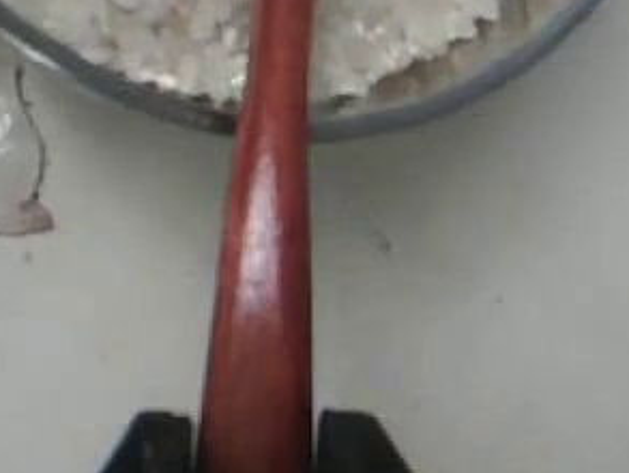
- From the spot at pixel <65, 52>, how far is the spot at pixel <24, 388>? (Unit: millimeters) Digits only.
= 90
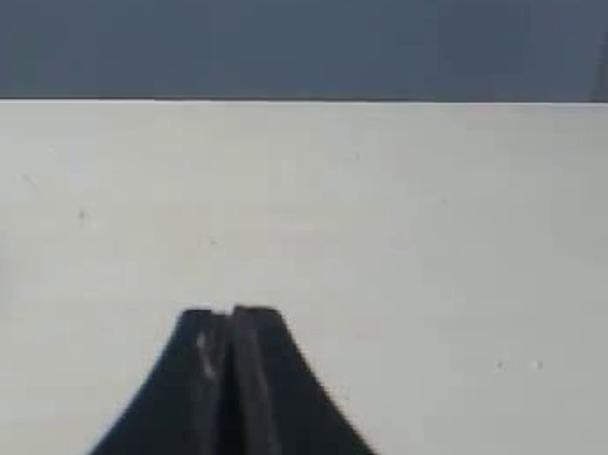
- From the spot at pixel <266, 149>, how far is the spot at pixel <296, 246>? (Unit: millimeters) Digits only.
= 123
